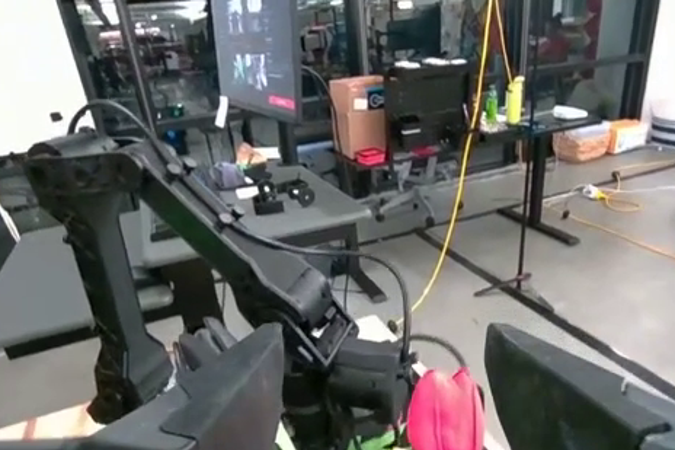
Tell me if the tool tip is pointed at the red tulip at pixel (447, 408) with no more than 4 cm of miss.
no
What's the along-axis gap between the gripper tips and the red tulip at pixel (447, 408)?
roughly 79 mm
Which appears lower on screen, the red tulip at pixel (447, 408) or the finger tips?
the red tulip at pixel (447, 408)
